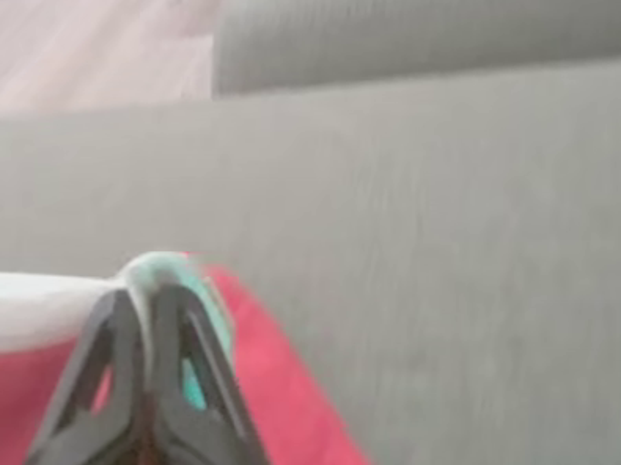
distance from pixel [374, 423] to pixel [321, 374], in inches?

~1.0 in

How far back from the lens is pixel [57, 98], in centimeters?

~130.7 cm

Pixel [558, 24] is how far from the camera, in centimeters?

~54.1 cm

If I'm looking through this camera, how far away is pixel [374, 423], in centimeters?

~23.8 cm

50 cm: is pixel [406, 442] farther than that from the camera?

no

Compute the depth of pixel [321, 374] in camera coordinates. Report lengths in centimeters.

~25.5 cm

